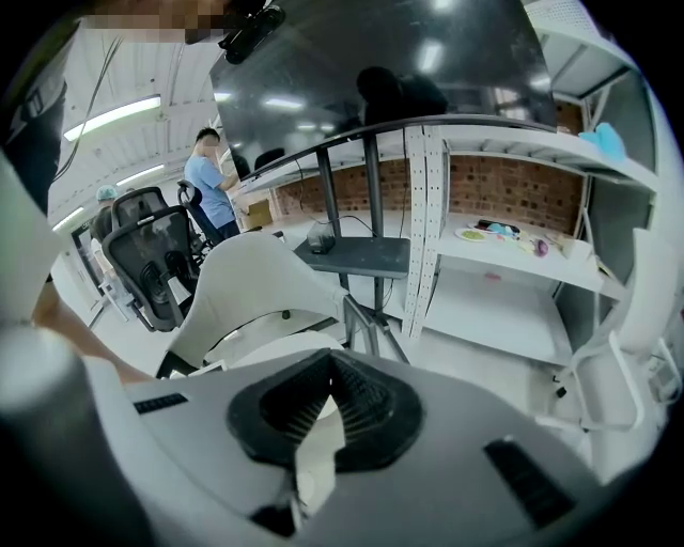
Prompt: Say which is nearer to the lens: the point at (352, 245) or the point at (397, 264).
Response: the point at (397, 264)

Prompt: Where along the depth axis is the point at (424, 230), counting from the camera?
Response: It's 55.9 centimetres away.

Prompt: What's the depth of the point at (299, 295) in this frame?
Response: Around 46.2 centimetres.

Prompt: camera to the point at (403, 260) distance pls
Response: Its depth is about 47.7 centimetres.

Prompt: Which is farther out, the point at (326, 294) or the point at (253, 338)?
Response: That's the point at (253, 338).

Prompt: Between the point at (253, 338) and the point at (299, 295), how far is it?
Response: I get 84.0 centimetres.

